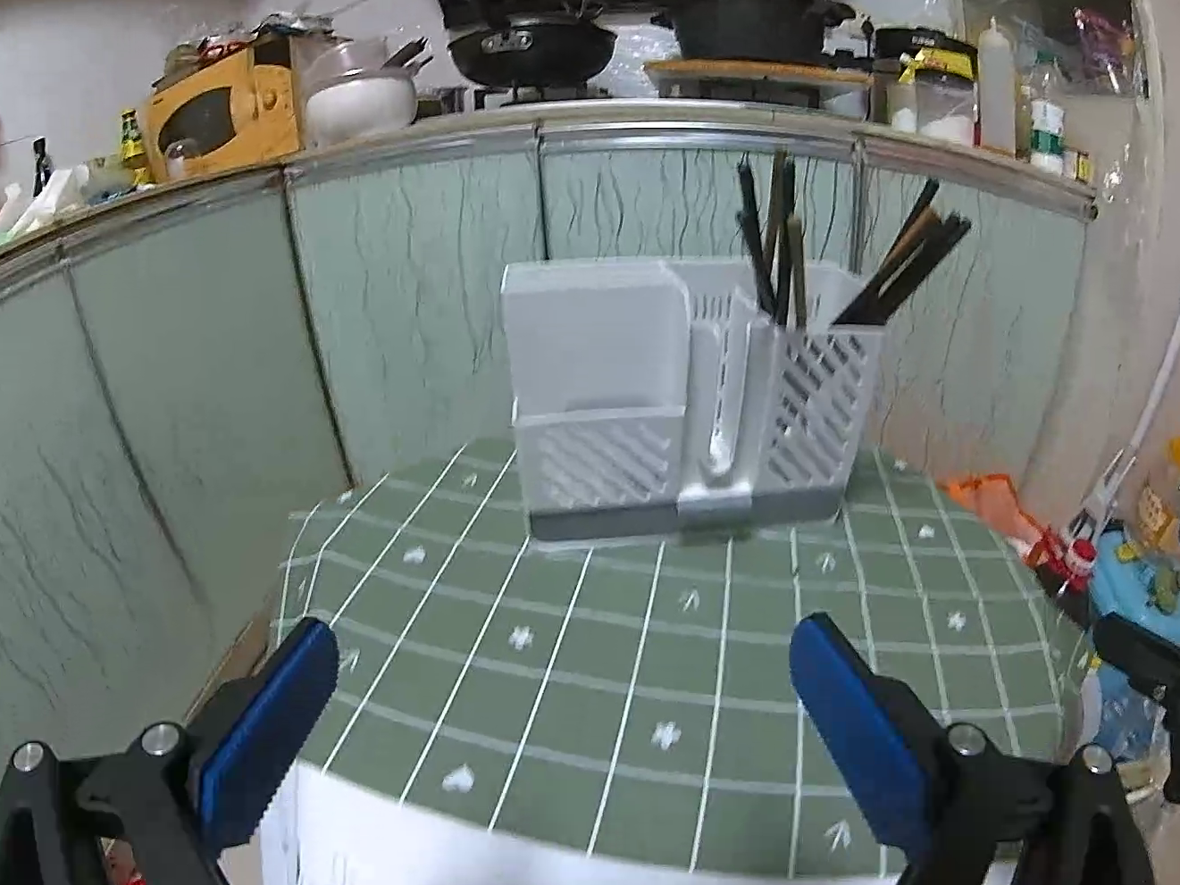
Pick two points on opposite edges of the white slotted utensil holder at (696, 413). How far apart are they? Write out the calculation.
True size ≈ 18.4 cm
Opposite edges: (689, 259), (703, 526)
Size in the image = √((703 - 689)² + (526 - 259)²) = 267 px
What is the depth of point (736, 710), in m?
0.272
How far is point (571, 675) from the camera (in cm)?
30.1
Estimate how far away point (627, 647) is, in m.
0.315
